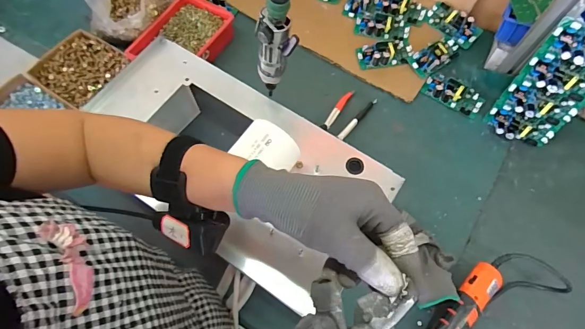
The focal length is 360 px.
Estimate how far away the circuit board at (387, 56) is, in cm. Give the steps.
Edges: (357, 57), (411, 50)
Physical span: about 11.5 cm
Span in pixels = sqrt((411 - 357)^2 + (57 - 50)^2) = 54 px
Distance = focal length * physical span / span in pixels = 360 * 11.5 / 54 = 76.7 cm
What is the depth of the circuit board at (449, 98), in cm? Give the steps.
Edges: (427, 78), (480, 109)
Physical span: about 12.3 cm
Span in pixels = sqrt((480 - 427)^2 + (109 - 78)^2) = 61 px
Distance = focal length * physical span / span in pixels = 360 * 12.3 / 61 = 72.6 cm
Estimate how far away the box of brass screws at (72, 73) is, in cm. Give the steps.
Edges: (51, 91), (105, 41)
Physical span: about 14.7 cm
Span in pixels = sqrt((105 - 51)^2 + (91 - 41)^2) = 74 px
Distance = focal length * physical span / span in pixels = 360 * 14.7 / 74 = 71.5 cm
